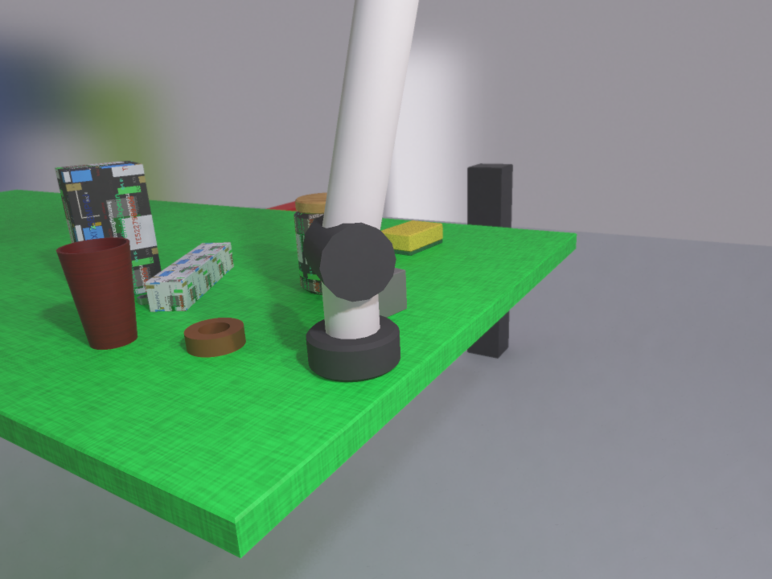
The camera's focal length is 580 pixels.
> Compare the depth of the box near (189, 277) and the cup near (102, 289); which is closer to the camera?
The cup.
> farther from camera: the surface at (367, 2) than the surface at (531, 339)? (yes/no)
No.
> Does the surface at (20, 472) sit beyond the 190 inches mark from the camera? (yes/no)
No.
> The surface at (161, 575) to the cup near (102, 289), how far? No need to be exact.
48 inches.
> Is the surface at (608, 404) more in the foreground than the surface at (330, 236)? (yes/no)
No.
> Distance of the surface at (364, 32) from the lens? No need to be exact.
18 inches.
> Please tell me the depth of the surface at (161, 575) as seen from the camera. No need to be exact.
59 inches.
